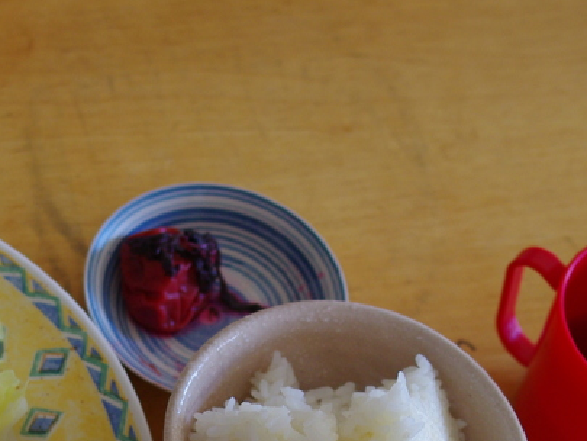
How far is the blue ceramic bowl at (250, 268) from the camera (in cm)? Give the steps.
Opposite edges: (96, 326), (302, 219)
True size ≈ 8.6 cm
Apparent size = √((302 − 96)² + (326 − 219)²) = 232 px
Focal length ≈ 1890 px
Distance from the camera = focal length × true size ÷ apparent size = 1890 × 8.6 ÷ 232 = 70.1 cm
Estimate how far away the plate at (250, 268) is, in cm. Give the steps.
Opposite edges: (99, 329), (306, 222)
True size ≈ 8.7 cm
Apparent size = √((306 − 99)² + (329 − 222)²) = 233 px
Distance from the camera = focal length × true size ÷ apparent size = 1890 × 8.7 ÷ 233 = 70.6 cm
